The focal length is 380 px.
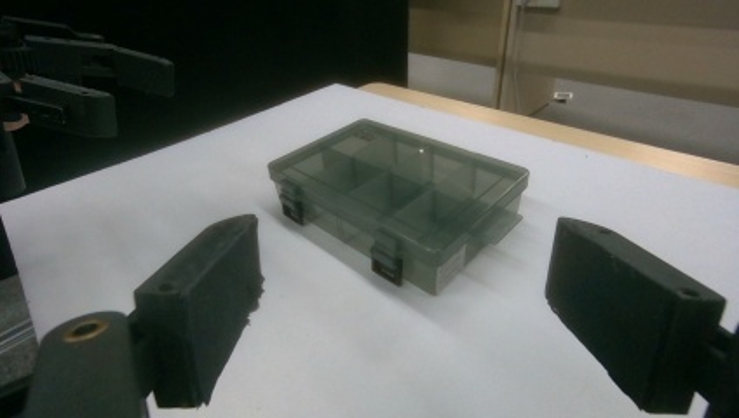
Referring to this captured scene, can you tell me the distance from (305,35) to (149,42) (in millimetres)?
434

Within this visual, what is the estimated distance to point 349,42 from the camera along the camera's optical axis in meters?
1.235

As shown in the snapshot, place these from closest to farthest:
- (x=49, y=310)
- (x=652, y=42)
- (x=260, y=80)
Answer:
(x=49, y=310)
(x=260, y=80)
(x=652, y=42)

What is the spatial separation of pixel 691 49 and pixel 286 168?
156.4 cm

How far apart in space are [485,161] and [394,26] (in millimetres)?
1201

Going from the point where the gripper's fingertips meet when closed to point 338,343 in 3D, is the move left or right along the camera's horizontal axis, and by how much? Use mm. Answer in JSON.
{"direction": "left", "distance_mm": 28}

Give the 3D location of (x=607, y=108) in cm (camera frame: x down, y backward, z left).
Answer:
(-56.6, -212.2, -134.5)

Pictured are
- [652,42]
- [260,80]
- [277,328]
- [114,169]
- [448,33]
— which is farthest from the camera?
[448,33]

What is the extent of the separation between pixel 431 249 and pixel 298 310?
10.5 cm

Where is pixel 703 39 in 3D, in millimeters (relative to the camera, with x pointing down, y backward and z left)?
(-561, -1245, -1103)

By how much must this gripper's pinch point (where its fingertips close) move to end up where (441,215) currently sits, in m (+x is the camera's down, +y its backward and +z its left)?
(-0.002, -0.176, -0.047)

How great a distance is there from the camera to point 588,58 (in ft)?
4.945

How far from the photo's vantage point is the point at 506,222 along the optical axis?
27.9 centimetres

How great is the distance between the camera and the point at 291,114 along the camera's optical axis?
57.3 centimetres

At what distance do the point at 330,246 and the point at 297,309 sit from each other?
0.225 ft

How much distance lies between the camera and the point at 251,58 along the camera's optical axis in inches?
39.33

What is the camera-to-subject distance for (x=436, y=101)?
2.087 feet

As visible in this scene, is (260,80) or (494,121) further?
(260,80)

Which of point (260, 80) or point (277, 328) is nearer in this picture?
point (277, 328)

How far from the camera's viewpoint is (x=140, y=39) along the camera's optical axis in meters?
0.798

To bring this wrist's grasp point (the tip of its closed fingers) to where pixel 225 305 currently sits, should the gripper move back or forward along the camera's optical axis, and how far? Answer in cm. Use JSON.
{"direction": "back", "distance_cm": 3.6}

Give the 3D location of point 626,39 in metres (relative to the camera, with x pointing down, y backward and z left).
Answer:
(-0.628, -1.388, -0.952)

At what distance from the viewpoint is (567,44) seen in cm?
153.4

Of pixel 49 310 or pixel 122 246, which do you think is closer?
pixel 49 310

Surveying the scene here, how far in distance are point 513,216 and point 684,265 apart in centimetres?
12.8

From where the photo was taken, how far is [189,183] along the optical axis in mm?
432

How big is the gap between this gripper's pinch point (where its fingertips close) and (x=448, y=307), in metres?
0.170
